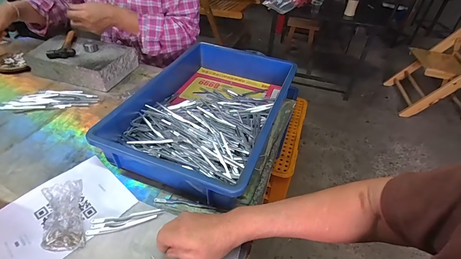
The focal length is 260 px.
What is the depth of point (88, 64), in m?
0.692
